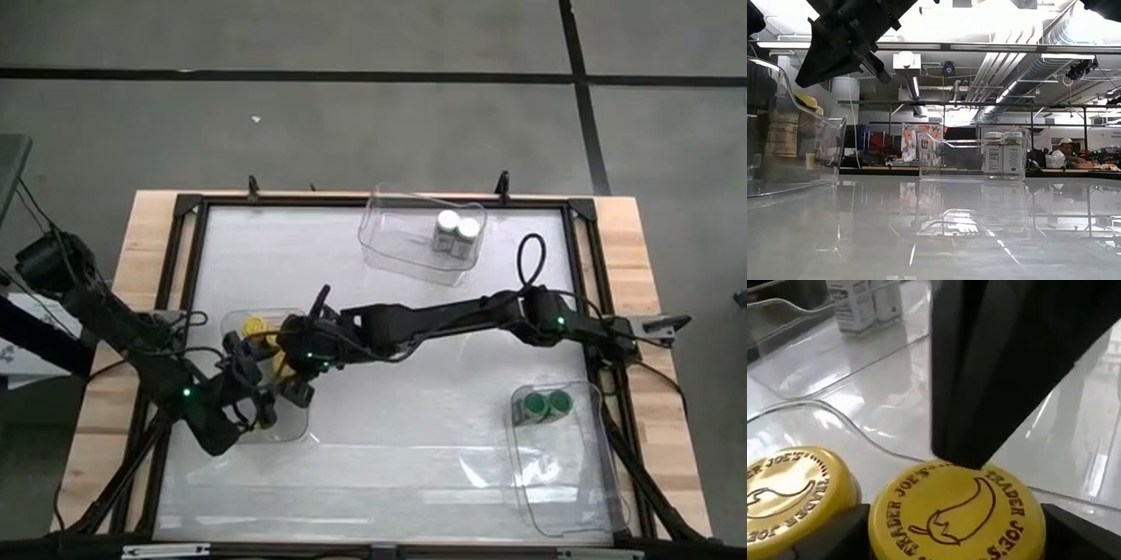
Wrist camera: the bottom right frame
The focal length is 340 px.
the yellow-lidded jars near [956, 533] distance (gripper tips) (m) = 0.022
